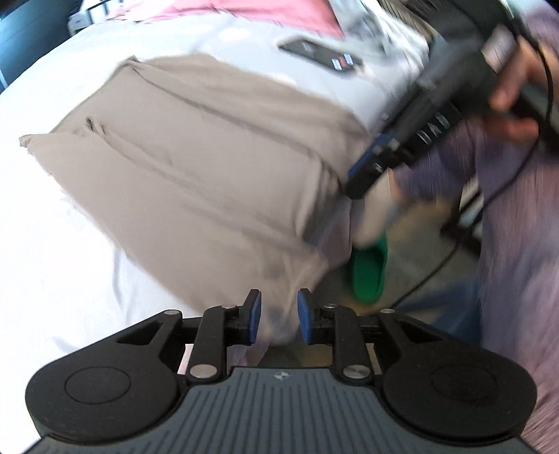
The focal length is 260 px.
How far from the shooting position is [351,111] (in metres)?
0.285

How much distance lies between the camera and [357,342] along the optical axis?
72mm

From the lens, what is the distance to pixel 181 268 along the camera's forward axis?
191mm

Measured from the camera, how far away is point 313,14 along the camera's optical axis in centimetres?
46.7

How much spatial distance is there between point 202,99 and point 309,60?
0.201m

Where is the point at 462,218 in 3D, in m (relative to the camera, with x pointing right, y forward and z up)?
(0.561, 0.670, 0.048)

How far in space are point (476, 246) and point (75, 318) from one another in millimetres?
952

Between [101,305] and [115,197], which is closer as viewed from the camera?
[101,305]

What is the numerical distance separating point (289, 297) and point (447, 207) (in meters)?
0.829

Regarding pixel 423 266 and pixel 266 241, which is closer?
pixel 266 241

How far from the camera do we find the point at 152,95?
12.38 inches

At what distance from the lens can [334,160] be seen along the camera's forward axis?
259 millimetres

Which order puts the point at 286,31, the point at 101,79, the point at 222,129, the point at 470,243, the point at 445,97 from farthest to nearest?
the point at 470,243, the point at 286,31, the point at 101,79, the point at 222,129, the point at 445,97

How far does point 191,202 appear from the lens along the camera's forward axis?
0.726 ft

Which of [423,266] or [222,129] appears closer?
[222,129]

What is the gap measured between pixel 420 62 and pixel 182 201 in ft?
1.850

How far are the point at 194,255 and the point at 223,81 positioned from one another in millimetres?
269

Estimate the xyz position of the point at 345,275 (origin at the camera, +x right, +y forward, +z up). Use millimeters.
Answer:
(171, 680, -112)

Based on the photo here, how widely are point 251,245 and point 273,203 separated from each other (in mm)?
44

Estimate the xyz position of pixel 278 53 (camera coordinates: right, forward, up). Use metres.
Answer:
(-0.006, 0.379, 0.318)

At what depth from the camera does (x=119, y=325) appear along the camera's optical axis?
0.166 meters

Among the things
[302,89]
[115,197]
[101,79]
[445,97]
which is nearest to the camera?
[445,97]

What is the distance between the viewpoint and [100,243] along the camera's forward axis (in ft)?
0.647
